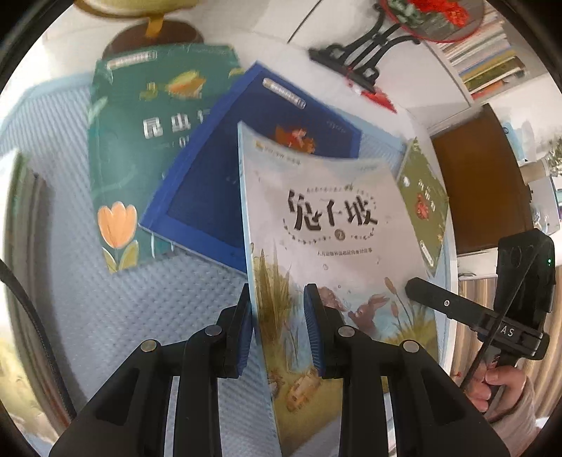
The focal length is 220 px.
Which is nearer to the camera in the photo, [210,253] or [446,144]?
[210,253]

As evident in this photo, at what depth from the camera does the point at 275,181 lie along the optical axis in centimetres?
16.7

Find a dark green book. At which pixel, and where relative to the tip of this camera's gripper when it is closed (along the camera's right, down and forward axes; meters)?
(140, 140), offset (-0.115, -0.114, 0.011)

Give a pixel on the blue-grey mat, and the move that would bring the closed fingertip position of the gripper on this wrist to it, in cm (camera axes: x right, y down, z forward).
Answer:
[140, 316], offset (-10.3, 2.7, -0.1)

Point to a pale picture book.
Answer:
(334, 217)

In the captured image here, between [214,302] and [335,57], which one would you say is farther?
[335,57]

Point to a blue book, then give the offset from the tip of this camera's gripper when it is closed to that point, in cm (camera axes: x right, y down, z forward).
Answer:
(210, 196), offset (-5.4, -6.4, 3.2)

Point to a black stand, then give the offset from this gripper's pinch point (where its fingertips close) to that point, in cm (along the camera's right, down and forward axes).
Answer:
(357, 59), offset (14.7, -36.2, 15.5)

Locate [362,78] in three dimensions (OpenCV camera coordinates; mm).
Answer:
(167, -308, 324)

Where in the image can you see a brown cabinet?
(481, 175)

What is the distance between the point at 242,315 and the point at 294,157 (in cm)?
15.0

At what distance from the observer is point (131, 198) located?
0.136 meters

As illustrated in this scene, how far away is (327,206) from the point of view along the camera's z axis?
18.0 centimetres

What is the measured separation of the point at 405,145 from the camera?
1.161 ft

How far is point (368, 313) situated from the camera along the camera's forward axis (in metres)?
0.149

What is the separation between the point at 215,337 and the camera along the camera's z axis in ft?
0.240

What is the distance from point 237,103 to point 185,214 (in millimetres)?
124

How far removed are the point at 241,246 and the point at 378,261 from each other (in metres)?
0.114

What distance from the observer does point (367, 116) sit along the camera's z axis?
1.041 feet

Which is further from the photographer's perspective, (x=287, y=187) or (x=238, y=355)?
(x=287, y=187)

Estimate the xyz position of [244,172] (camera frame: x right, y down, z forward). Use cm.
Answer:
(-2.5, -4.6, 15.4)

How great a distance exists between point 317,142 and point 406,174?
179 millimetres

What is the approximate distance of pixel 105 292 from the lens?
0.392 ft
